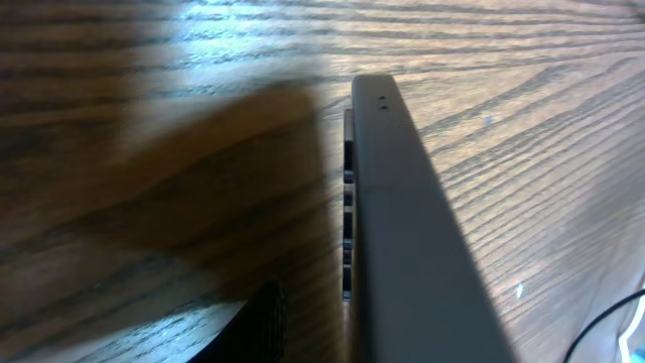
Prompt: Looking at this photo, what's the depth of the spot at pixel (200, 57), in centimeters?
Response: The camera is 7.0 cm from the spot at pixel (200, 57).

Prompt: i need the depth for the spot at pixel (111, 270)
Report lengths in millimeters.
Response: Roughly 75 mm.

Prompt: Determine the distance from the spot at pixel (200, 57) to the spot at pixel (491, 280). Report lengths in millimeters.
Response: Approximately 183 mm.

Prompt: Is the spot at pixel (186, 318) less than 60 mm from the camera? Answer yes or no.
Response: no

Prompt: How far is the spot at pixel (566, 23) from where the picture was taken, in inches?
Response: Depth: 5.4 in.

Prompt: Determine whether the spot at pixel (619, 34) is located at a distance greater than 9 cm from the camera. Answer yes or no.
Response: yes

